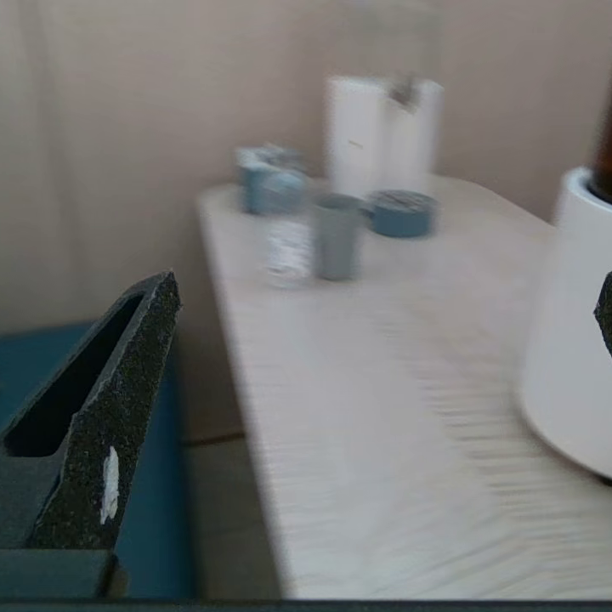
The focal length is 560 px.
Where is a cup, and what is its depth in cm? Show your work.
Pixel: (337, 218)
Endpoints: (338, 194), (338, 280)
Apparent size = 280 - 194 = 86 px
Real size ~ 12.6 cm
Distance = focal length * real size / apparent size = 560 * 12.6 / 86 = 82.0 cm
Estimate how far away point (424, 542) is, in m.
0.43
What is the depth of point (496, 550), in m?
0.42
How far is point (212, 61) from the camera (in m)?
1.13
